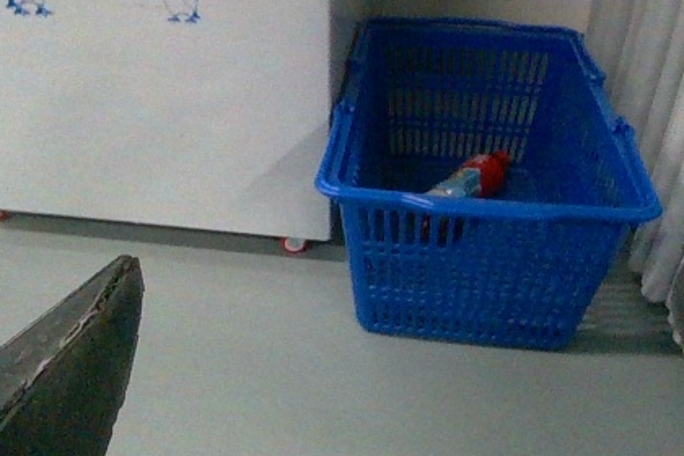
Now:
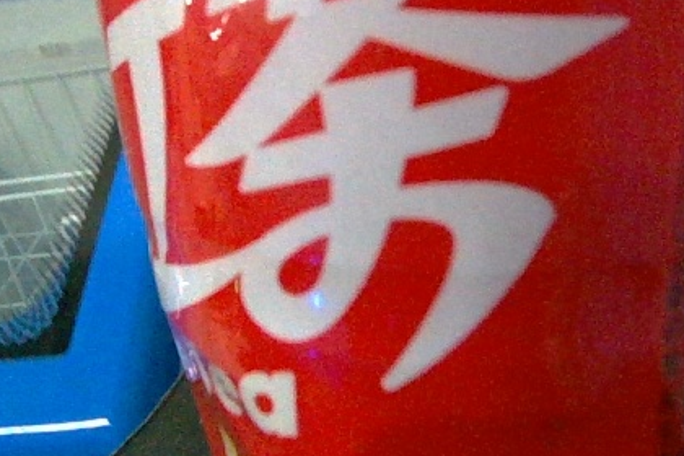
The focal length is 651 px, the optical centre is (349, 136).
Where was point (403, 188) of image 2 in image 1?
out of view
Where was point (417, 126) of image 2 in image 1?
out of view
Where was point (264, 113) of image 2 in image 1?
out of view
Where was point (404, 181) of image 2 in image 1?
out of view
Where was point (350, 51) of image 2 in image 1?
out of view
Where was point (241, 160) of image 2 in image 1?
out of view
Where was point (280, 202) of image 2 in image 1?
out of view
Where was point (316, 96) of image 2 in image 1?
out of view
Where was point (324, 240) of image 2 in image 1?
out of view
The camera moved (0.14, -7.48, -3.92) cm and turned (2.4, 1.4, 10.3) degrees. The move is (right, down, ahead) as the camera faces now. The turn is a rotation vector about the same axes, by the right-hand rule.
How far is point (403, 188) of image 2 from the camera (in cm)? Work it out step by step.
In image 1: out of view, so can't triangulate
Estimated depth ≈ 5.7 cm
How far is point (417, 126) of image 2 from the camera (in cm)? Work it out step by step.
In image 1: out of view, so can't triangulate
Estimated depth ≈ 5.6 cm
